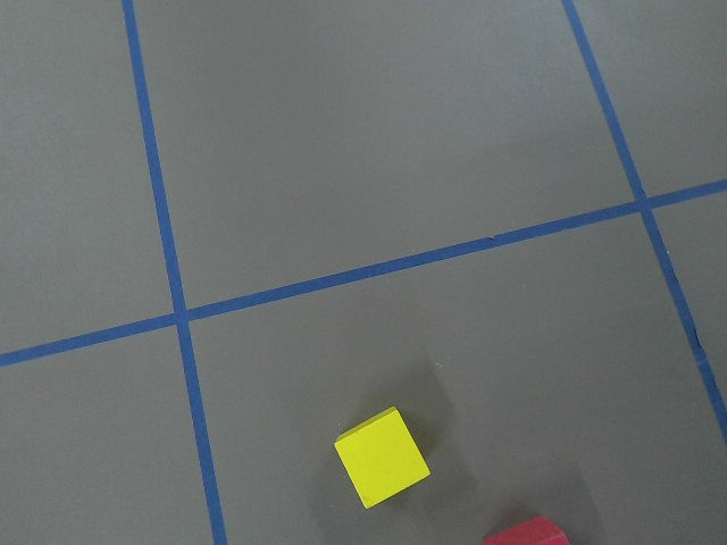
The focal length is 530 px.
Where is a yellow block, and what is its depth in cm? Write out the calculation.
Location: (379, 454)
Endpoints: (362, 422), (398, 490)
Apparent size = √((398 − 362)² + (490 − 422)²) = 77 px
Actual size ≈ 5.1 cm
Depth = focal length × actual size / apparent size = 530 × 5.1 / 77 = 35.1 cm
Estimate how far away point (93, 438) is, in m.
0.413
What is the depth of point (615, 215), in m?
0.438
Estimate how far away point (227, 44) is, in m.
0.472
